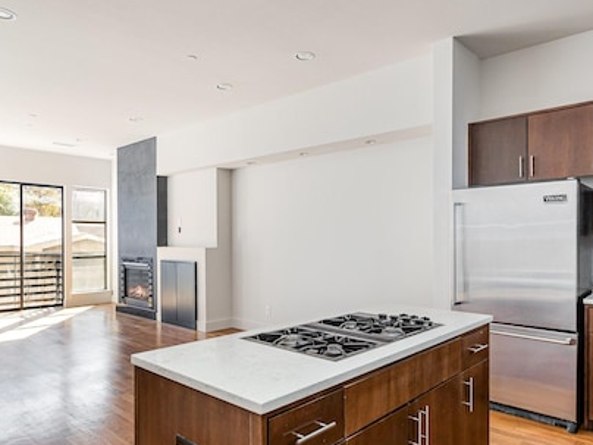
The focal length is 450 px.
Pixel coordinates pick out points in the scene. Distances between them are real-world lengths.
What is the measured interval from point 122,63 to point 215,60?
901 millimetres

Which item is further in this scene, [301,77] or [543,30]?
[301,77]

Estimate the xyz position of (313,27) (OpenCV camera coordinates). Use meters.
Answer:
(0.15, -1.54, 3.64)

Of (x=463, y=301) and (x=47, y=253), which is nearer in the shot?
(x=463, y=301)

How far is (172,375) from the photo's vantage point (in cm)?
149

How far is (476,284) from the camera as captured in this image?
3446mm

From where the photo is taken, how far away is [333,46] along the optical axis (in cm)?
398

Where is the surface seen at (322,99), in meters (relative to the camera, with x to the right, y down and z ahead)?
(0.30, -1.36, 5.06)

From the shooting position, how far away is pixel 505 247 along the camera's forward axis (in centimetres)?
330

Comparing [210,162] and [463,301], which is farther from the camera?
[210,162]

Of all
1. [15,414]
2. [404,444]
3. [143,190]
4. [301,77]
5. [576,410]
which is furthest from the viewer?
[143,190]

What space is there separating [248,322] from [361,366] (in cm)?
535

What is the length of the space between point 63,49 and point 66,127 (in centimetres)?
318

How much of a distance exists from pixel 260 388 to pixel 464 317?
1503 millimetres

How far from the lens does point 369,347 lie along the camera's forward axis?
69.7 inches

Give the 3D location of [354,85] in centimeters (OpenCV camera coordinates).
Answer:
(62, -142, 475)

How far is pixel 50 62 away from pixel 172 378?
4052 millimetres

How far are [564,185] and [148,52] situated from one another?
11.8ft

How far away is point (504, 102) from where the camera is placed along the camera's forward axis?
4034mm

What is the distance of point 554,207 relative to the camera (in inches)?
121

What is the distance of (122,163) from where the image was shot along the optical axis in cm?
850

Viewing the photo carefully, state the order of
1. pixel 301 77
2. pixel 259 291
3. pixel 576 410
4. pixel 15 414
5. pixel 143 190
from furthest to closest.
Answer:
pixel 143 190 > pixel 259 291 > pixel 301 77 > pixel 15 414 > pixel 576 410

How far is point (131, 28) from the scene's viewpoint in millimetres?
3722
